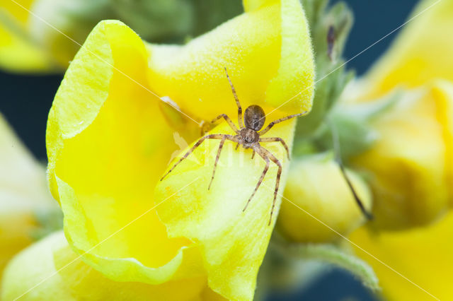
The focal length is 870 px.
[request] How far back from the lens is the yellow flower at x=320, y=201 in cm?
[reply] Approximately 12.3cm.
[request] How far back from the lens is the green leaf at x=335, y=261 in cm?
[reply] Approximately 11.2cm.
[request] Report the depth value at the yellow petal at x=112, y=161. [cm]
[reply] Approximately 10.6cm.
[request] Is distance camera to the brown spider smaller than 7.9cm? Return a boolean.
[reply] False
[request] Can you tell how far the spot at x=236, y=86 is from the camera in cm?
[reply] Approximately 10.2cm.
[request] Could you check if the spot at x=230, y=208 is closer to the camera than 20cm? Return a boolean.
[reply] True
[request] how far is it the brown spider at x=245, y=140 to the yellow petal at x=112, y=161
[cm]
[reply] Approximately 1.7cm.
